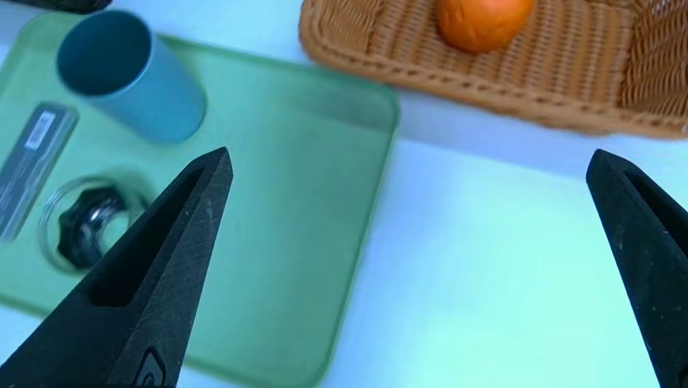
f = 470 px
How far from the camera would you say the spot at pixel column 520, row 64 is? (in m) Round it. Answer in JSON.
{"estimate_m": 0.40}
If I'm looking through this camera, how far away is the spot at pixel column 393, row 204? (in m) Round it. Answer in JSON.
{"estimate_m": 0.39}
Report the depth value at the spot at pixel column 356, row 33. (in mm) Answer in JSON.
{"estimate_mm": 400}
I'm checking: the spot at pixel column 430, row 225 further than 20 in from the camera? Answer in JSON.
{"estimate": false}
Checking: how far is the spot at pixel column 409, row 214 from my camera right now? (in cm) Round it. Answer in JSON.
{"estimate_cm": 38}
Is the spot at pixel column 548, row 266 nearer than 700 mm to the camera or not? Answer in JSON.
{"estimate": true}
